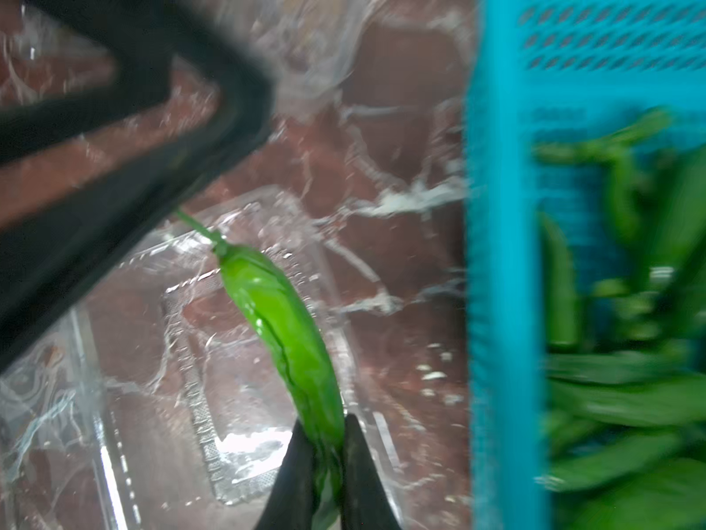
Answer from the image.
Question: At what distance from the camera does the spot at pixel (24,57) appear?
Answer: Around 21.2 cm.

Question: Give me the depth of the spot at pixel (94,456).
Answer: Estimated at 18.3 cm.

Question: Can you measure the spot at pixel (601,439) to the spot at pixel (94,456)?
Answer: About 30.7 cm, straight-line.

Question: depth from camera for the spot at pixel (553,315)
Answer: 18.8 cm.

